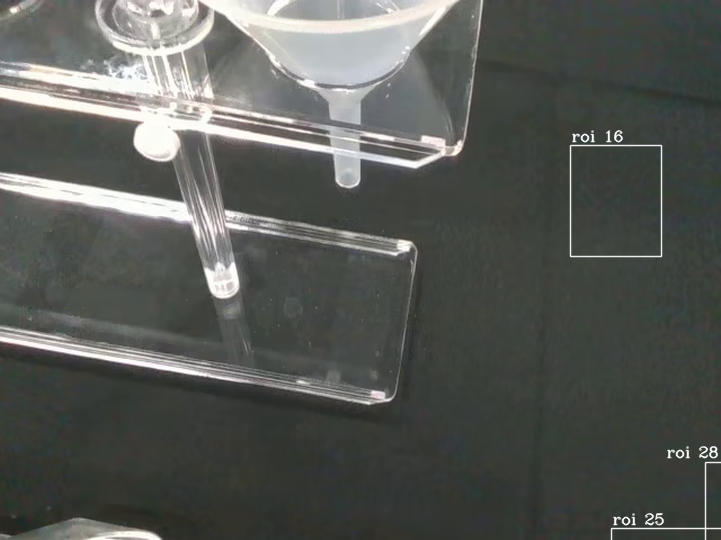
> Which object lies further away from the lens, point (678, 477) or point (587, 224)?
point (587, 224)
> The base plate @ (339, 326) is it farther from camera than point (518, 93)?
no
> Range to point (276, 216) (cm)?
approximately 39.7 cm
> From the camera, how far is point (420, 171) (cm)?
approximately 42.2 cm
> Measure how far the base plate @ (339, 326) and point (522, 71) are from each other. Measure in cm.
approximately 23.2 cm
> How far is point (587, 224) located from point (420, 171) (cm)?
approximately 10.4 cm
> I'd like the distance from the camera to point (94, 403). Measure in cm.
approximately 33.6 cm
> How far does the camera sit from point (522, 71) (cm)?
approximately 47.2 cm
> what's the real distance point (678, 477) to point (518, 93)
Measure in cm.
approximately 25.6 cm
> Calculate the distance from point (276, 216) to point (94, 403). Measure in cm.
approximately 13.9 cm
